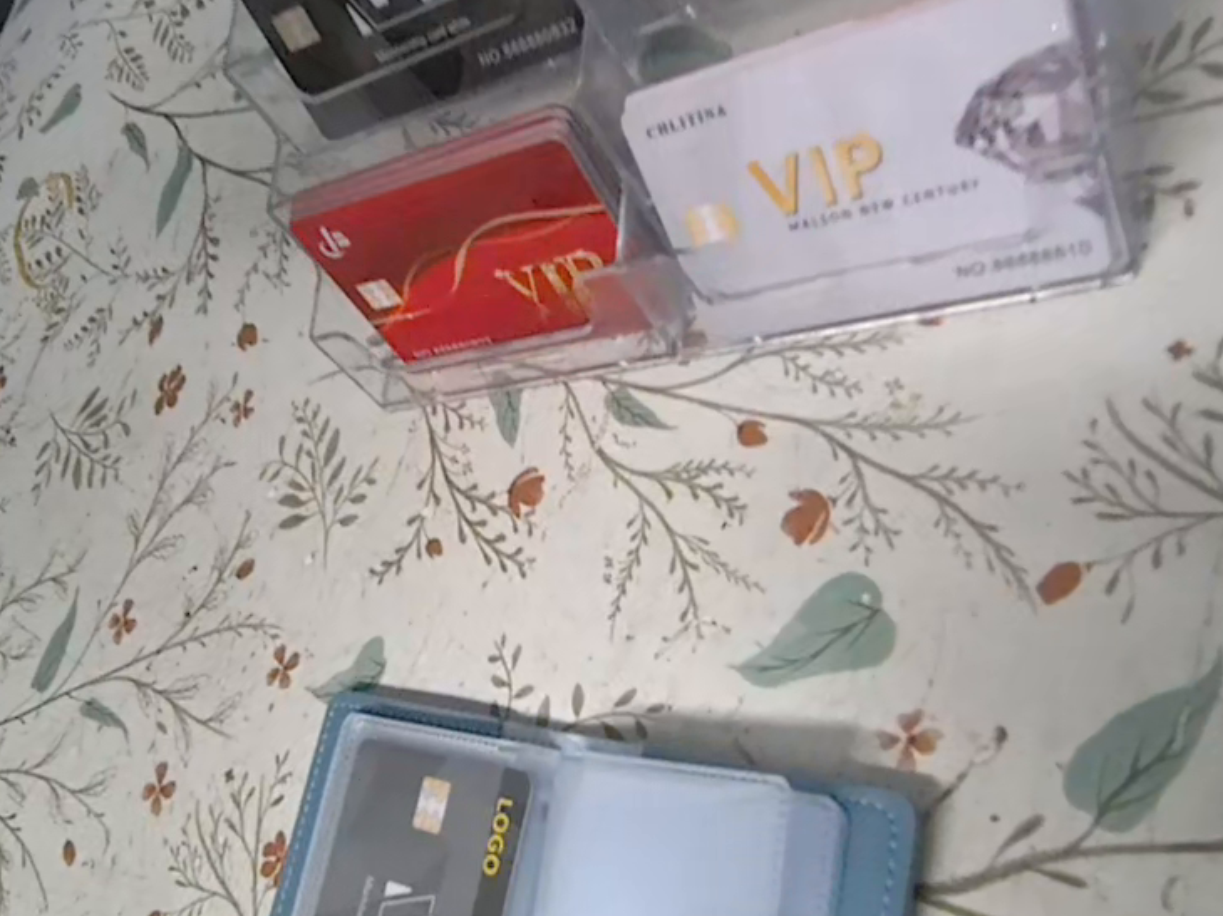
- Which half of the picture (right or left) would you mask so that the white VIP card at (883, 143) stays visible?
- Left.
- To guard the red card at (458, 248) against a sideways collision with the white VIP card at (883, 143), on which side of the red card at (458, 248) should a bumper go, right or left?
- Right.
